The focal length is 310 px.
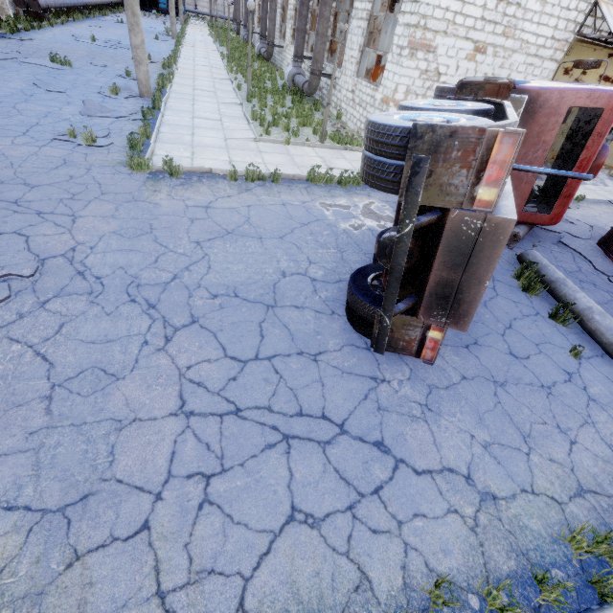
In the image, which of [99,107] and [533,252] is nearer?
[533,252]

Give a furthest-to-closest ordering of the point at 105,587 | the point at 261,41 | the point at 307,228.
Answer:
the point at 261,41, the point at 307,228, the point at 105,587

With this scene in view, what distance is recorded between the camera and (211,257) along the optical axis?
17.4 ft

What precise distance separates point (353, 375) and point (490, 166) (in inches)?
105

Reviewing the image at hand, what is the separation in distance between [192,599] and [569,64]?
1812 cm

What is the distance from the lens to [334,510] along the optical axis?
2.82 metres

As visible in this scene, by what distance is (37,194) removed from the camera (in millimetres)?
5840

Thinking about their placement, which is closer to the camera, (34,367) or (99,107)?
(34,367)

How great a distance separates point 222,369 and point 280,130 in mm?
11092

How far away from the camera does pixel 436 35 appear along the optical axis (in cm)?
999

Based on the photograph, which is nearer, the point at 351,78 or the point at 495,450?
the point at 495,450

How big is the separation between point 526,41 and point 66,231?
15308 millimetres

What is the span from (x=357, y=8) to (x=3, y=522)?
1823 centimetres

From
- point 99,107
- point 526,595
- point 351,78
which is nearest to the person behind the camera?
point 526,595

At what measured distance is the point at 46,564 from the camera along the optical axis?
2.27 m

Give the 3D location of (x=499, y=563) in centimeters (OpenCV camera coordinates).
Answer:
(172, 229, 273)

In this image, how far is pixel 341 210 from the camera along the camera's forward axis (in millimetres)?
7535

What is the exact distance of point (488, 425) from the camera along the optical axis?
3.75m

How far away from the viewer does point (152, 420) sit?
124 inches

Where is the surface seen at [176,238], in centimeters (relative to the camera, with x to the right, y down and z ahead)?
(-235, -124, 555)

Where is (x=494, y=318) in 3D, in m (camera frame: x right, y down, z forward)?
(3.28, 0.21, 5.35)

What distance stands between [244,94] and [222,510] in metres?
18.4

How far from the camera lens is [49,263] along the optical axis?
4.55 meters
